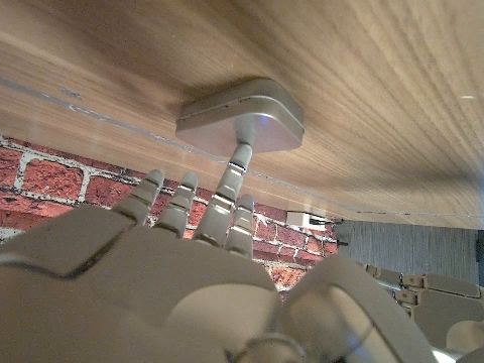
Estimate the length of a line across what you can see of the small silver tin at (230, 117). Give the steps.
True size: about 9.2 cm
Endpoints: (177, 123), (302, 110)
Size in pixels = sqrt((302 - 177)^2 + (123 - 110)^2) = 126 px
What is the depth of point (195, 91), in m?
0.156
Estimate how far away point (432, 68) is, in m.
0.105
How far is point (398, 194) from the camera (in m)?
0.349
